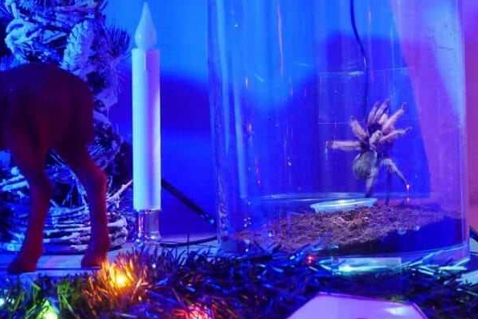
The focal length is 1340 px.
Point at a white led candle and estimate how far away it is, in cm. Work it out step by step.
Position in the image: (147, 116)
Endpoints: (145, 3), (147, 210)
Size in pixels = sqrt((147 - 145)**2 + (210 - 3)**2) = 207 px
Real size ~ 16.2 cm
Distance from the camera = focal length * real size / size in pixels = 1340 * 16.2 / 207 = 104.9 cm
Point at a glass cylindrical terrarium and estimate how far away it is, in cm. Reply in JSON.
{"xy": [337, 64], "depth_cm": 109.4}
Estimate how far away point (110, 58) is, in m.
1.10
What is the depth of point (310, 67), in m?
1.09
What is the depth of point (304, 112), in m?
1.10
